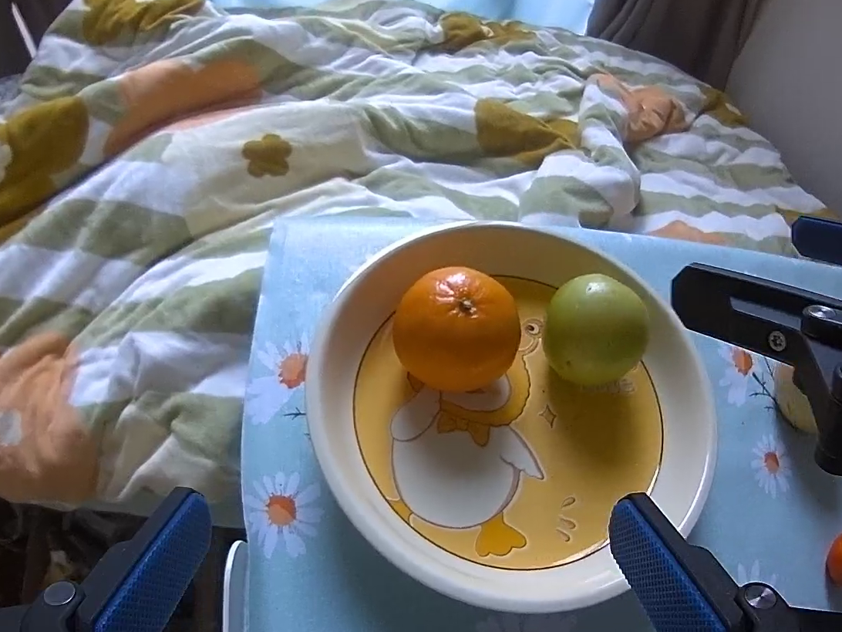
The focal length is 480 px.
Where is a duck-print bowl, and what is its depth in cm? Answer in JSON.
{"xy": [490, 492], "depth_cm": 20.8}
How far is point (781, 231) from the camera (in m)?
0.563
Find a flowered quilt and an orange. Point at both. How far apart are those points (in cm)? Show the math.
Flowered quilt: at (36, 326), depth ≈ 44.0 cm
Orange: at (456, 322), depth ≈ 19.8 cm
Gap across the image ≈ 47.1 cm
Depth gap = 44.0 − 19.8 = 24.2 cm
Distance = √(gap across the image² + depth gap²) = √(47.1² + 24.2²) = 53.0 cm
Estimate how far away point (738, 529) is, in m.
0.208
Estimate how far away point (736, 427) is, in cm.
24.2
